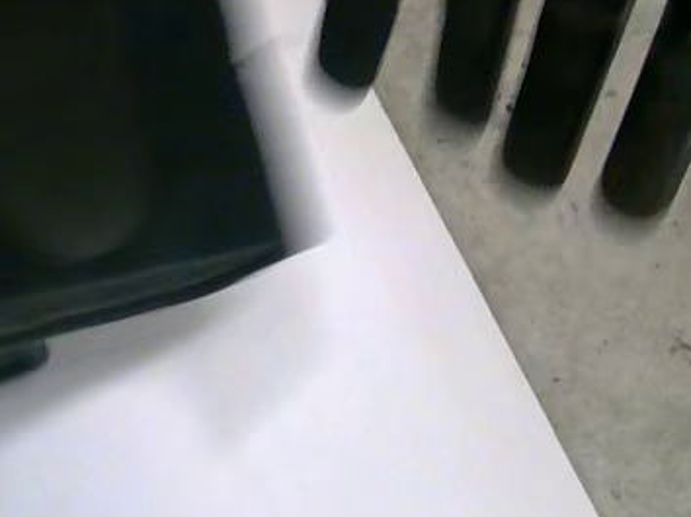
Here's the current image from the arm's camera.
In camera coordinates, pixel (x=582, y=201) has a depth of 52.3 cm.
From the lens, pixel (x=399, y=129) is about 55.2 cm away.
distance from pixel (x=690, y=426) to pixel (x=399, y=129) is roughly 29.2 cm
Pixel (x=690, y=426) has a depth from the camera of 52.6 cm.
